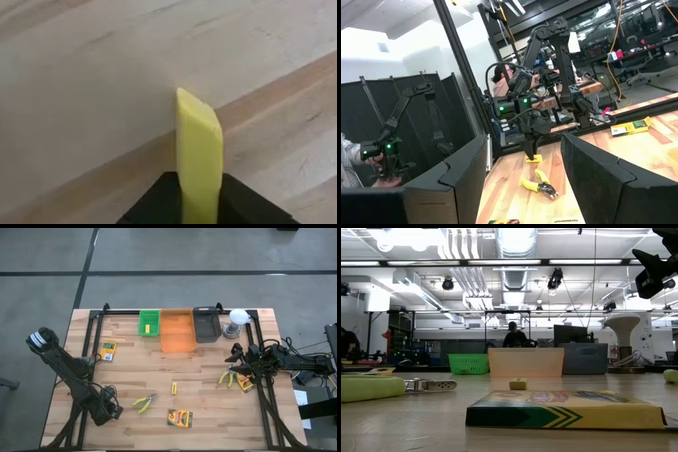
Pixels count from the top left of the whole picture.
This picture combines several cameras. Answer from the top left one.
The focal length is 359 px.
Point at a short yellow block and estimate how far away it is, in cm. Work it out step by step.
Position in the image: (199, 182)
Edge pixels: (180, 188), (220, 188)
Apparent span = 220 − 180 = 40 px
Actual span ≈ 1.0 cm
Distance = focal length × actual span / apparent span = 359 × 1.0 / 40 = 9.0 cm
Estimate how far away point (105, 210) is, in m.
0.12
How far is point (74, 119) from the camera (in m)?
0.11
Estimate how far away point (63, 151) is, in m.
0.11
